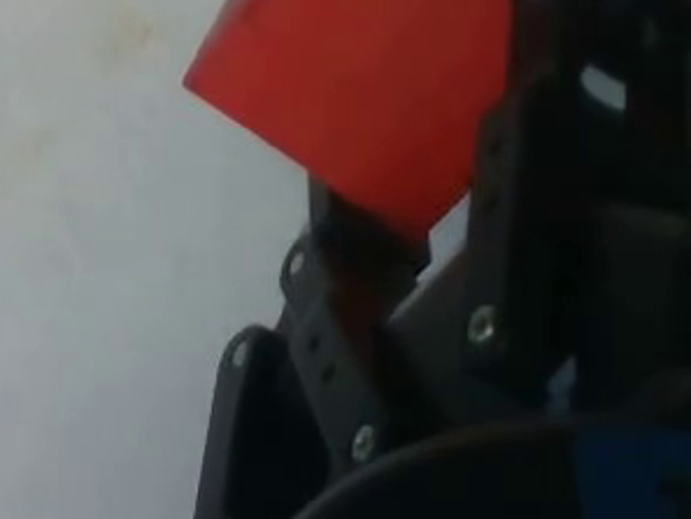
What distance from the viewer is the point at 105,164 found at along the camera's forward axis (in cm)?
39.7

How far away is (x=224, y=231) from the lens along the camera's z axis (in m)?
0.40

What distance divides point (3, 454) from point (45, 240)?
96 millimetres

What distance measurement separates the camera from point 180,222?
1.327 ft

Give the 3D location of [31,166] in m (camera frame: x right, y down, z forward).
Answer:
(-0.090, -0.027, 0.402)

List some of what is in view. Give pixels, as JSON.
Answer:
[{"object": "cube", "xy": [357, 38]}]

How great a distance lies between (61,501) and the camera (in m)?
0.49

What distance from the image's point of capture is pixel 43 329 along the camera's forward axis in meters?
0.44

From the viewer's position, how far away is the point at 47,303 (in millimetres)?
433

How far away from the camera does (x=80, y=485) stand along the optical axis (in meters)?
0.48

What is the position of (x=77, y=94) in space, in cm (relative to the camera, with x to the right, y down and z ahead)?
(-7.3, -4.5, 38.4)

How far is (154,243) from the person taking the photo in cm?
41.1
